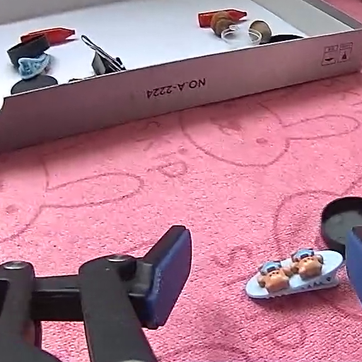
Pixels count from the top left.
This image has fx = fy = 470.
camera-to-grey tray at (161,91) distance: 27.5 cm
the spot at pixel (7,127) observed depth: 25.0 cm
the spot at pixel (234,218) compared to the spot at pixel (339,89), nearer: The spot at pixel (234,218)
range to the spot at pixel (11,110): 24.4 cm
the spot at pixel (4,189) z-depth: 23.7 cm
